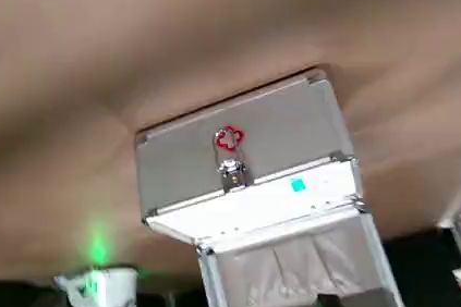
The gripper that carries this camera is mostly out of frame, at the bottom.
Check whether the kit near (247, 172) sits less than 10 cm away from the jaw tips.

No

